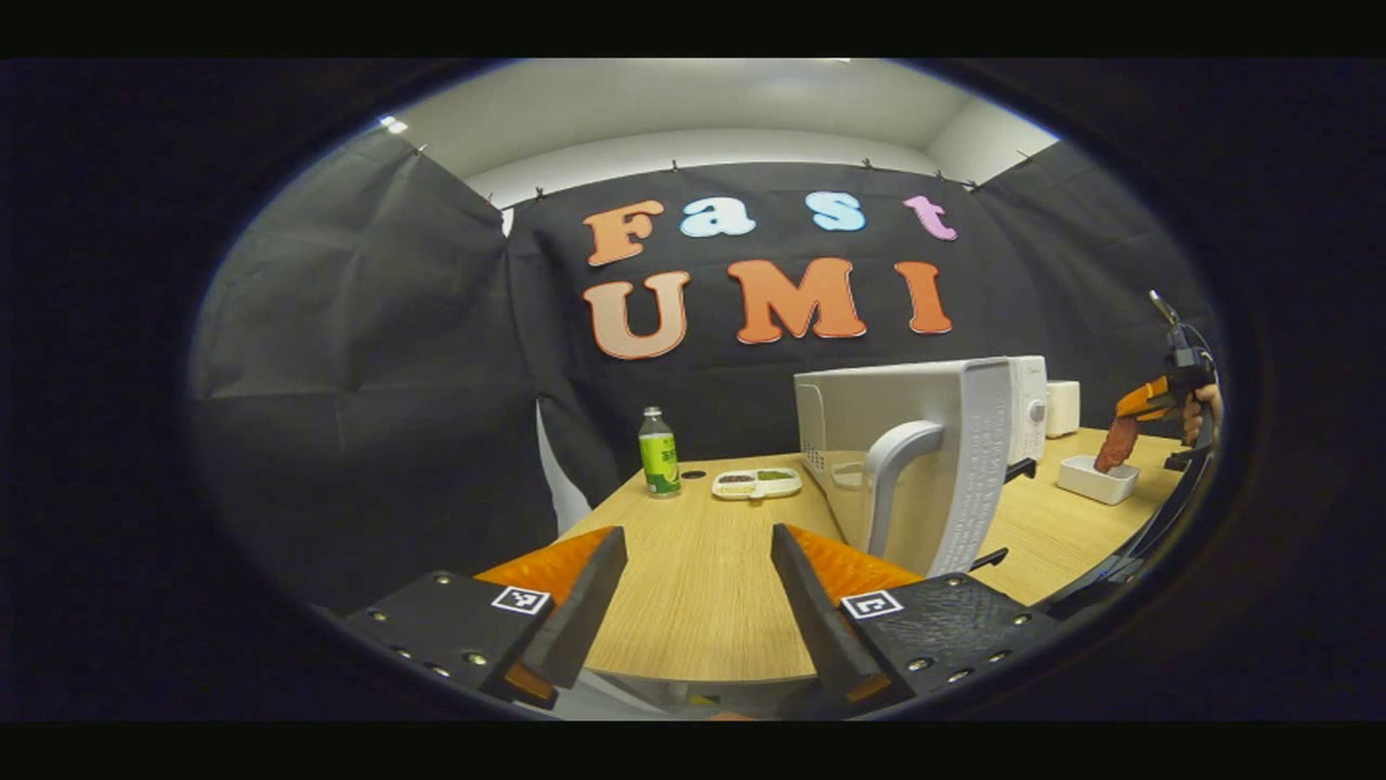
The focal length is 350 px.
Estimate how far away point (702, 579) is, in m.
0.31
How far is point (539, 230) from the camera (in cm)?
101.0
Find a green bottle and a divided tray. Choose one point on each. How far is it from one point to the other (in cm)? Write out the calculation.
Green bottle: at (657, 453), depth ~ 55.9 cm
Divided tray: at (756, 482), depth ~ 60.7 cm
Gap across the image ~ 18.8 cm
Depth gap = 60.7 - 55.9 = 4.8 cm
Total distance = sqrt(gap across the image**2 + depth gap**2) = sqrt(18.8**2 + 4.8**2) = 19.4 cm
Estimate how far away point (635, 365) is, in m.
0.97
